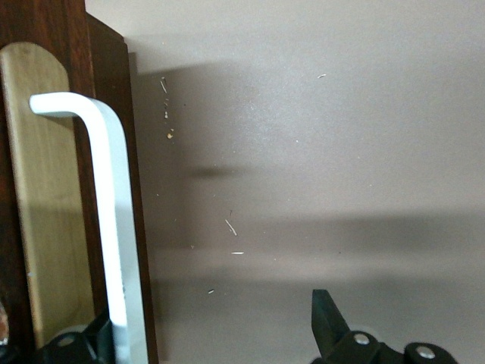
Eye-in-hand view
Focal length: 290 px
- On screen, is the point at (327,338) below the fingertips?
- Yes.
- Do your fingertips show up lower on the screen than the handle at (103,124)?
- Yes.
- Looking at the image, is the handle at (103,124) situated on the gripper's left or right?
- Going by the photo, left.
